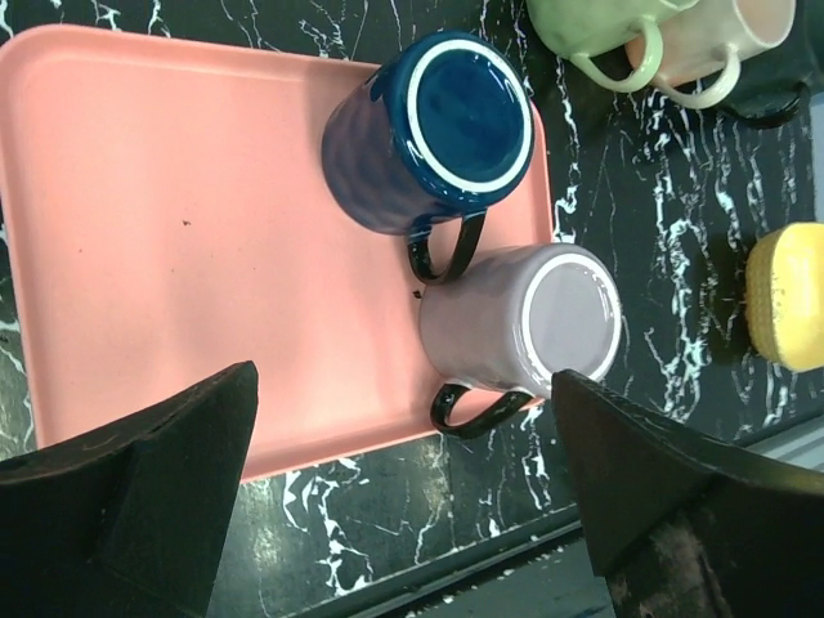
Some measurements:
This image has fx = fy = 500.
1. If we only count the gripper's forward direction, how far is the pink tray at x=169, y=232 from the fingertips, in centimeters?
about 10.7 centimeters
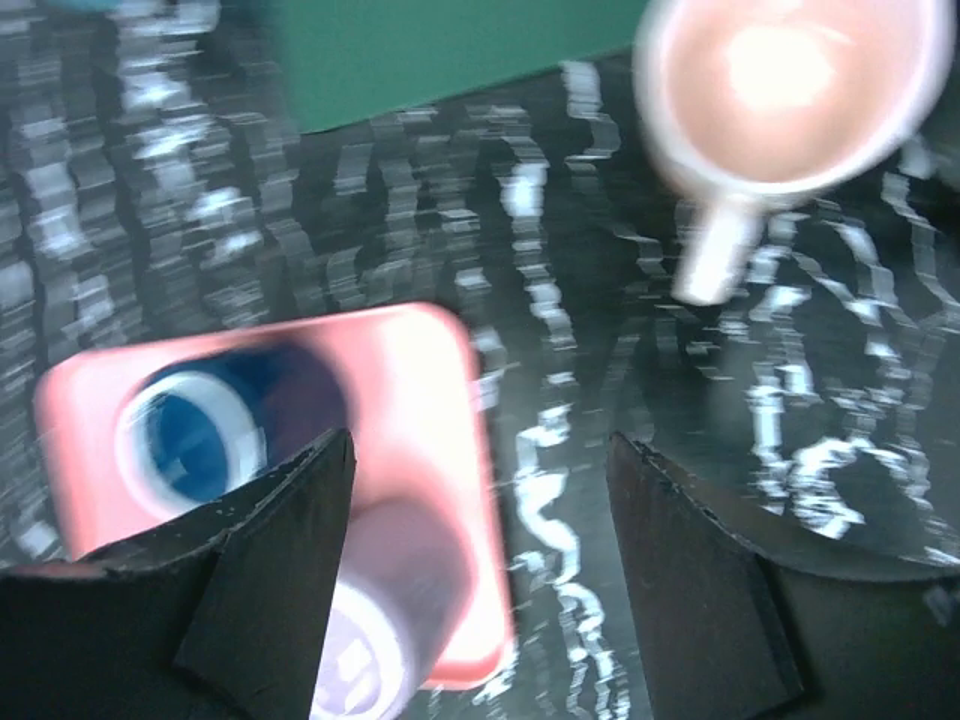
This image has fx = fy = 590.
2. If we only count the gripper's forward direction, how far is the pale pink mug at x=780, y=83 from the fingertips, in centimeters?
about 18.9 centimeters
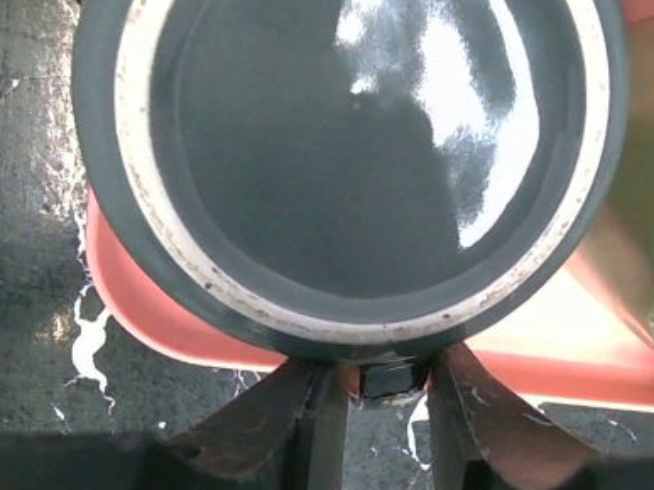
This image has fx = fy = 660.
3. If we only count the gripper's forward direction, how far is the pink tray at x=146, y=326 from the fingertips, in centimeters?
about 1.7 centimeters
